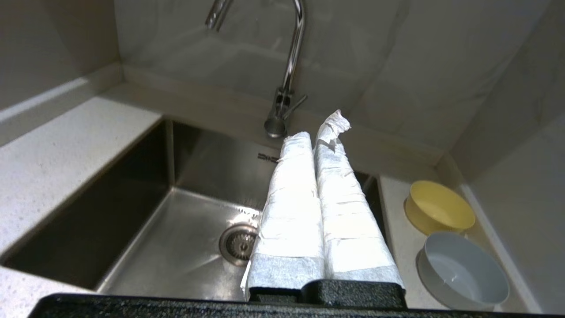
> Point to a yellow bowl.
<438, 207>
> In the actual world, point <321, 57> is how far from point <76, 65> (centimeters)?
50.3
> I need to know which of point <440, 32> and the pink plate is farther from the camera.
pink plate not visible
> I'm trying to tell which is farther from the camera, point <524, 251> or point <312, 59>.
point <312, 59>
